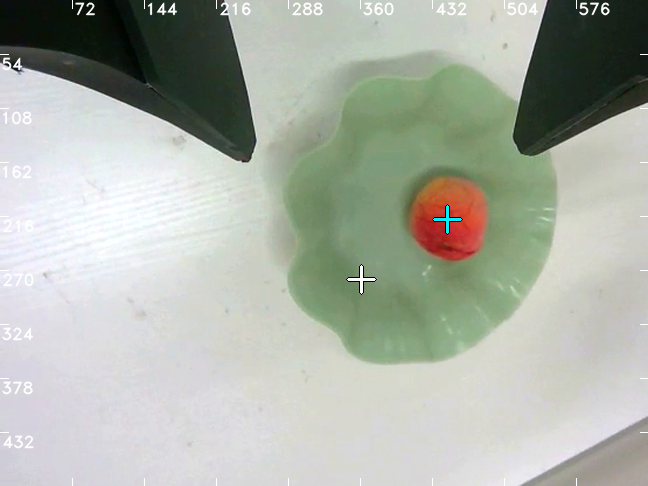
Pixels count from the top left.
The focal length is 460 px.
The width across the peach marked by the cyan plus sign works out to 2.4in.
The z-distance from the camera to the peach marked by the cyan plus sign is 13.8in.
